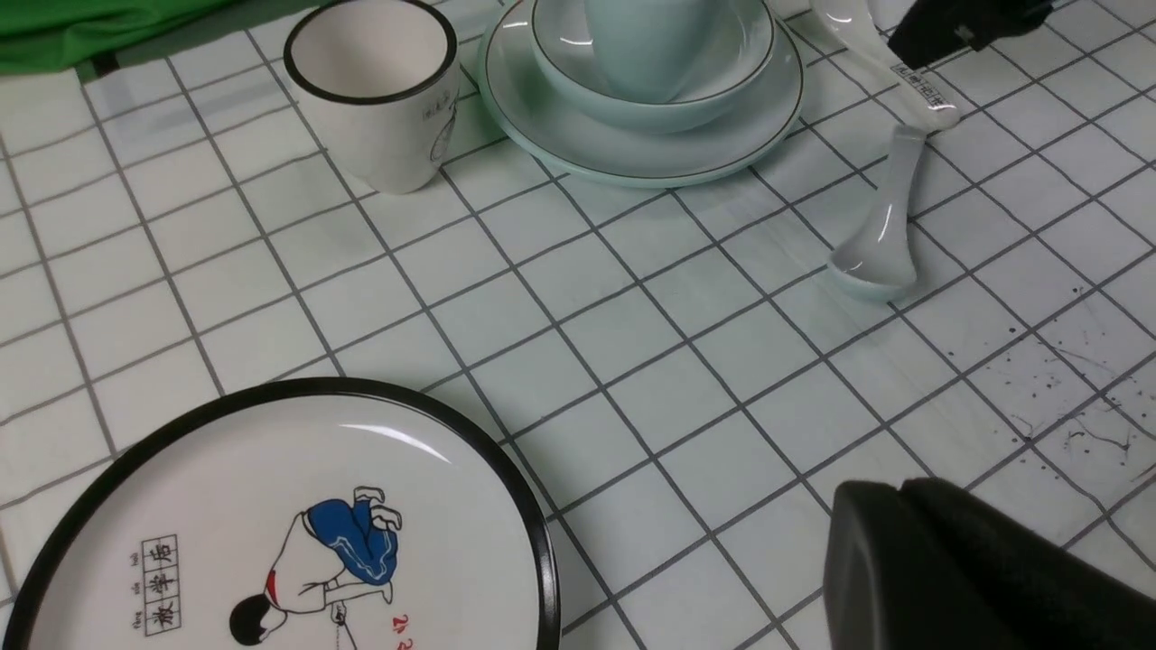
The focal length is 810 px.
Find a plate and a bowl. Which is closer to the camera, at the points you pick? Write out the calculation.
Plate: at (314, 520), depth: about 32.0 cm
Bowl: at (732, 61), depth: about 42.7 cm
Compare the depths: 32.0 < 42.7
Closer to the camera: plate
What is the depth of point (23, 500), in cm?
32.7
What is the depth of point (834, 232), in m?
0.42
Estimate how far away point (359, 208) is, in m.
0.42
